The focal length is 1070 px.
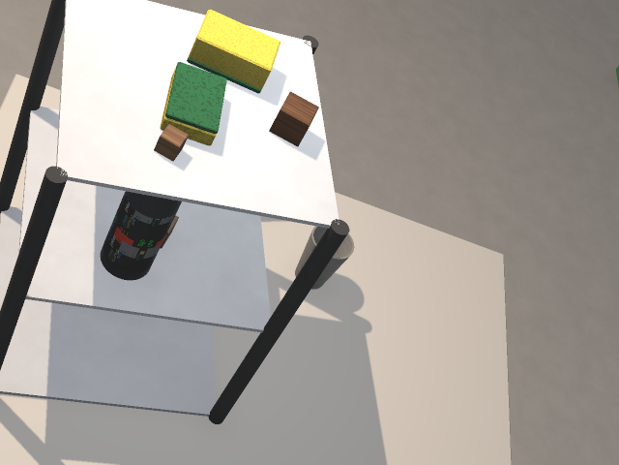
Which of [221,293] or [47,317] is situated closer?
[221,293]

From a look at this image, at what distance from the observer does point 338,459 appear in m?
1.468

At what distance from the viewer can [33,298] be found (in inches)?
46.83

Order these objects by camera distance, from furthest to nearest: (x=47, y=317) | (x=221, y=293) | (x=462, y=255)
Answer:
1. (x=462, y=255)
2. (x=47, y=317)
3. (x=221, y=293)

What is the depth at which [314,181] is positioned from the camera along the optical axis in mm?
1178

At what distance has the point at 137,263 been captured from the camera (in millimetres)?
1232

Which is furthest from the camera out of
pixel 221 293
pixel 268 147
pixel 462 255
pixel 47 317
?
pixel 462 255

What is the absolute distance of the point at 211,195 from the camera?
1.104 m

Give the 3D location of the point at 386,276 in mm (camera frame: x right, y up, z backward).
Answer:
(124, -71, -1726)

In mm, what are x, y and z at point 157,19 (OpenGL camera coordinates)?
(-177, 246, -1245)

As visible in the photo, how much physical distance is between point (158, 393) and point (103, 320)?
0.422 ft

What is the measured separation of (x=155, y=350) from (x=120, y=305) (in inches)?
9.55

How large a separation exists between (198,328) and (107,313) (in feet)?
0.425

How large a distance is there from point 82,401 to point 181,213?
27.1 cm

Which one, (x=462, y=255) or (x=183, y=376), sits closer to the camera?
(x=183, y=376)

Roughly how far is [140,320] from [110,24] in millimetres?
445

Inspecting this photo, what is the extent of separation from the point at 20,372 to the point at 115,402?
12.5cm

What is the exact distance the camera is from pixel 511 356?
2.703m

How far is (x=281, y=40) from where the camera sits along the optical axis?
1314mm

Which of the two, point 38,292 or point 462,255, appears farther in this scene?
point 462,255

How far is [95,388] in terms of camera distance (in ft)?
4.538

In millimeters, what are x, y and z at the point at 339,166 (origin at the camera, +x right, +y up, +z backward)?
(82, 179, -2900)

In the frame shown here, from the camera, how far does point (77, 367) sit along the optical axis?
139.3 cm
